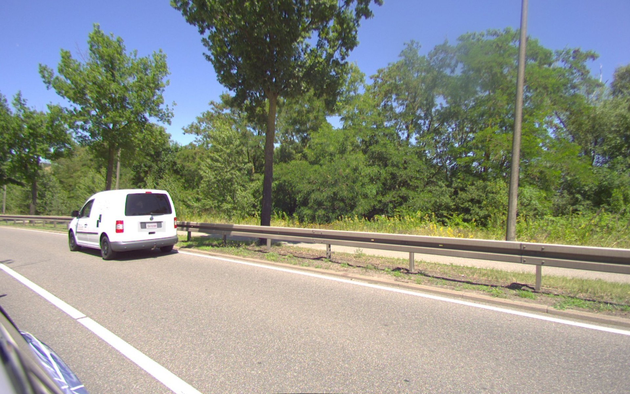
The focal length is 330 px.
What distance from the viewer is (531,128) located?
16.0 m

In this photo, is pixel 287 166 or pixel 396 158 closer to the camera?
pixel 396 158

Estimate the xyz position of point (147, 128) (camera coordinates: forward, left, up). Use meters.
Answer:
(16.36, 8.10, 3.29)

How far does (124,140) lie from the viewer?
16.6 meters

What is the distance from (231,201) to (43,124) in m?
15.3

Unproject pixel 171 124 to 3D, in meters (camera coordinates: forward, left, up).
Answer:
(17.64, 7.46, 3.72)

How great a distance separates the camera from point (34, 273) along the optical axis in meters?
6.82

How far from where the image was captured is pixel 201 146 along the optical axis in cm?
3633

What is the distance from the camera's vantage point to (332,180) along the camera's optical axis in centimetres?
1854

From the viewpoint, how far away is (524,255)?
15.4 ft

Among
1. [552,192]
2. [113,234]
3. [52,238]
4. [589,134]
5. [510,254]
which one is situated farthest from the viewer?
[589,134]

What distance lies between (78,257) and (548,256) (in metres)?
10.6

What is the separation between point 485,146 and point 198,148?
2559 cm

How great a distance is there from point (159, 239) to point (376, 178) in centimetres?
1444

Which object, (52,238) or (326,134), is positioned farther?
(326,134)

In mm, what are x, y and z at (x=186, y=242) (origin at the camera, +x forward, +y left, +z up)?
(8088, 3049, -1127)

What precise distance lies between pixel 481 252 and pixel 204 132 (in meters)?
26.8

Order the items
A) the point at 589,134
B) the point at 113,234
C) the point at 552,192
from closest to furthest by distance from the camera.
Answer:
the point at 113,234, the point at 552,192, the point at 589,134

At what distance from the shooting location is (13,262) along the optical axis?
826 cm

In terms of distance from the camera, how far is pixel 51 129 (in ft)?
75.4

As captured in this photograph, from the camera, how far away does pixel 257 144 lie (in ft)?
92.1

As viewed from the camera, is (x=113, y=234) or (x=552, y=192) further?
(x=552, y=192)

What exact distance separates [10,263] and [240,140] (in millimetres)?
20745
